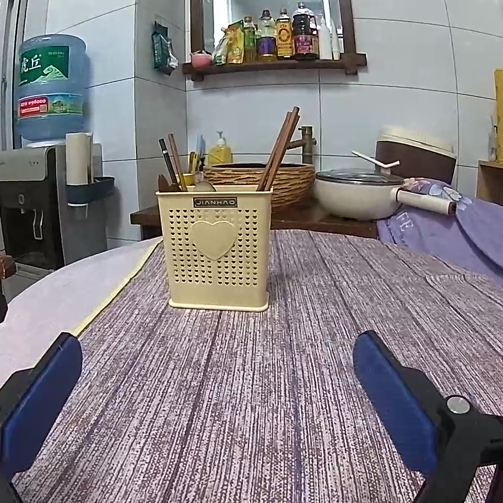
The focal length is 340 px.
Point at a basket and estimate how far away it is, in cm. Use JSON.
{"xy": [214, 231], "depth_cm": 40.9}
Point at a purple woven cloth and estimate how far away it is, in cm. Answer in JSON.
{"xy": [217, 450], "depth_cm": 21.1}
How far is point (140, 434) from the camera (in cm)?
22.5
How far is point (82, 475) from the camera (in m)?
0.179
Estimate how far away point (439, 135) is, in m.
1.097
